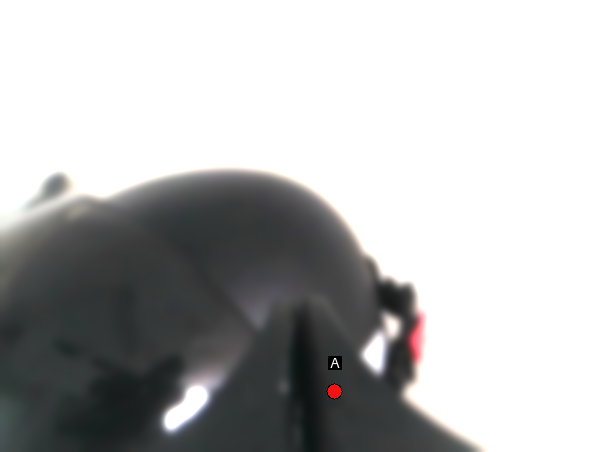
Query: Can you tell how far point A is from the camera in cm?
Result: approx. 7.5 cm
